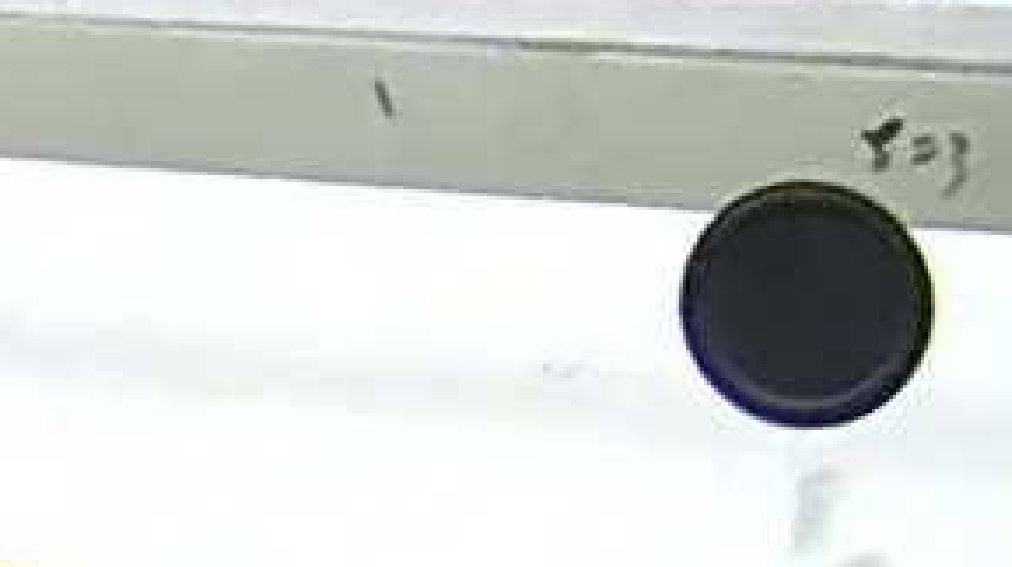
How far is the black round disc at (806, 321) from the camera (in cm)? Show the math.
Opposite edges: (678, 305), (935, 305)
Real size ≈ 6.6 cm
Apparent size = 935 - 678 = 257 px
Focal length ≈ 2210 px
Depth = focal length * real size / apparent size = 2210 * 6.6 / 257 = 56.8 cm
